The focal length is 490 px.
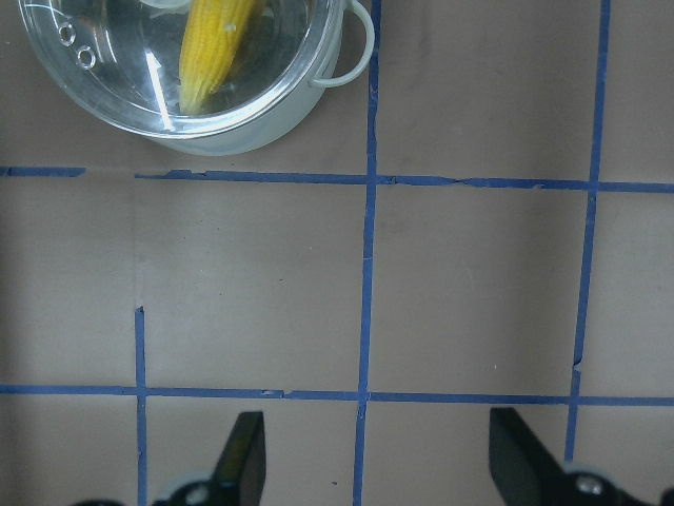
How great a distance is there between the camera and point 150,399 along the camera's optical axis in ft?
1.767

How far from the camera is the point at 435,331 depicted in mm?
533

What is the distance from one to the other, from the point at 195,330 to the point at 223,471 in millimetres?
436

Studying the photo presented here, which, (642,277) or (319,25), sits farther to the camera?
(642,277)

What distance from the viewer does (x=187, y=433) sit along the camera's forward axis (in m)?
0.544

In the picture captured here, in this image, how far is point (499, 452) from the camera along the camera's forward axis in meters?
0.139

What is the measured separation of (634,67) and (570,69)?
67 mm

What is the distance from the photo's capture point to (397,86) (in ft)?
1.651

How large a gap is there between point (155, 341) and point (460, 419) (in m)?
0.348

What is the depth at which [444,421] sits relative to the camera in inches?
21.43

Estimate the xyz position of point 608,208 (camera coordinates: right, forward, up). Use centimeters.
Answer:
(28.3, 51.9, 4.4)

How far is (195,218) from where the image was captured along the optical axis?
51.7 cm

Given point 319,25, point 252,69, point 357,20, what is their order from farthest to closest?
point 357,20 > point 252,69 > point 319,25

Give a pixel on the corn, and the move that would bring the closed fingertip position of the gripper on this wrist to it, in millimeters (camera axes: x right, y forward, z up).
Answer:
(216,43), offset (-118, 249, 233)

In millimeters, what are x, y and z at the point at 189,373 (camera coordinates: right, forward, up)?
(-170, 536, -136)

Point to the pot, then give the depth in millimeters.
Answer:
(306, 105), 441 millimeters

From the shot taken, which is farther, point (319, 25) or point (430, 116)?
point (430, 116)

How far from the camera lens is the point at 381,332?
0.532 m

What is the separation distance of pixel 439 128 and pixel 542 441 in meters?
0.367
